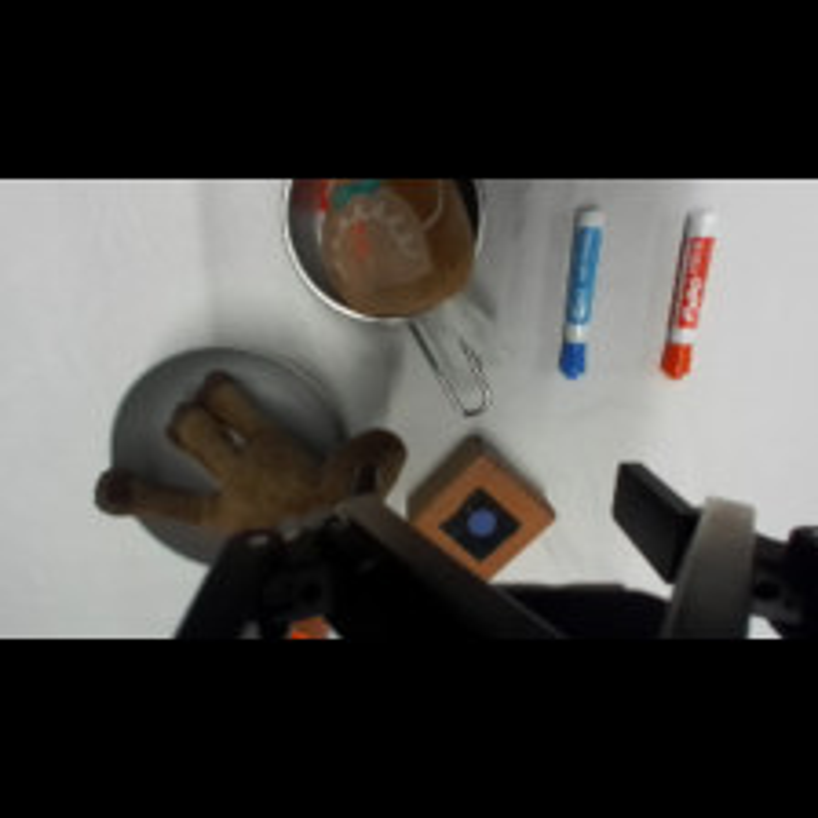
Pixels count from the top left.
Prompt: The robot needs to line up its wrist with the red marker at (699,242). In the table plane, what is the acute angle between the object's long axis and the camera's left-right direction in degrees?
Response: 87

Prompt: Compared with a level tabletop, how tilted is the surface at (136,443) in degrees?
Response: 73

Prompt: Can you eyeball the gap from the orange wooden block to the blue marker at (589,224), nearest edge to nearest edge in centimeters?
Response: 8

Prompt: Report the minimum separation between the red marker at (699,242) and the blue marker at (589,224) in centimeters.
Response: 6

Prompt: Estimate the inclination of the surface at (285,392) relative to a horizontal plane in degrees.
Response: 7

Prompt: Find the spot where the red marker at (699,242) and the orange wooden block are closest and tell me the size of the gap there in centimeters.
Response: 14

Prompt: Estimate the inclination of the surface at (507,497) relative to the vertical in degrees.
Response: 90

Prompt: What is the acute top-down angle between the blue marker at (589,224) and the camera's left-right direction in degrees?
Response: 88

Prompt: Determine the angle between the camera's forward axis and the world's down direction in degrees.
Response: 15

